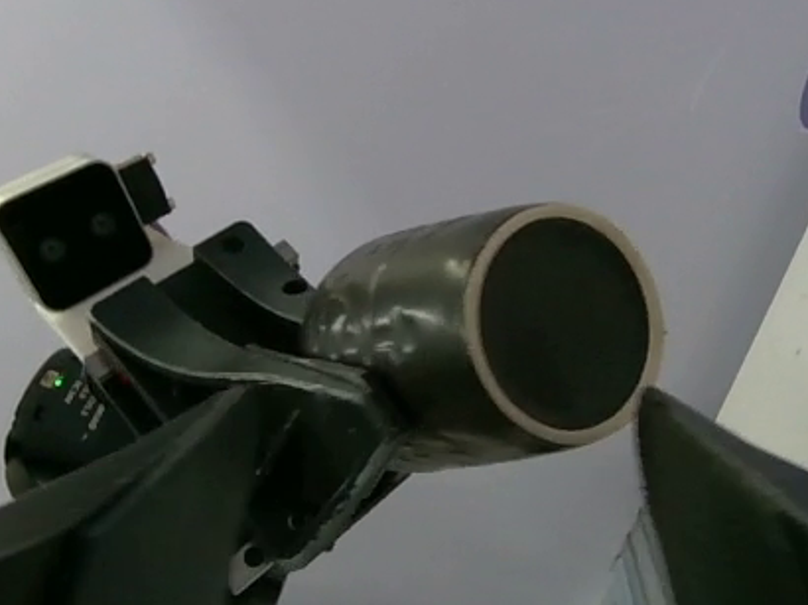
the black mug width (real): 2.8 inches.
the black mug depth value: 6.1 inches.
